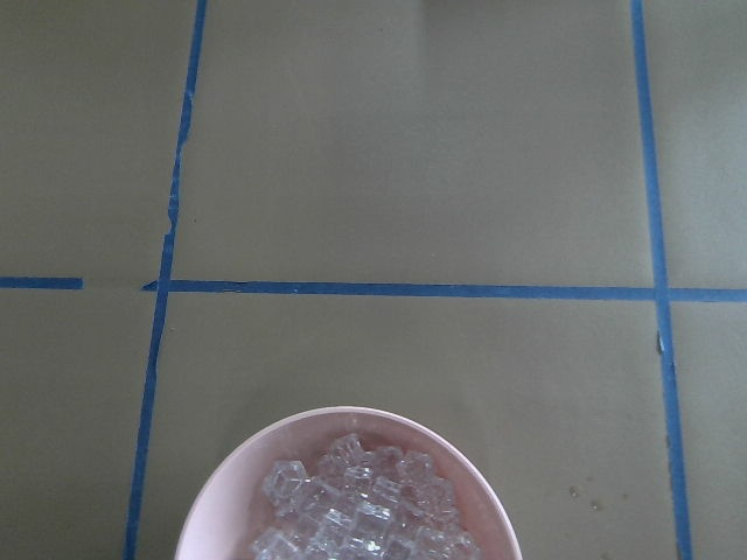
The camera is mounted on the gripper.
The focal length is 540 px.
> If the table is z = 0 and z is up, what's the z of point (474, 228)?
0.0 cm
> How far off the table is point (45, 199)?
0.0 cm
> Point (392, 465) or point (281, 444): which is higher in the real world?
point (281, 444)
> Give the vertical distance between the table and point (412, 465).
4.0 cm
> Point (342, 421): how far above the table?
6.1 cm
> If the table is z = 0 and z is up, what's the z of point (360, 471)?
3.5 cm
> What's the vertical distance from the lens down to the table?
43.2 cm
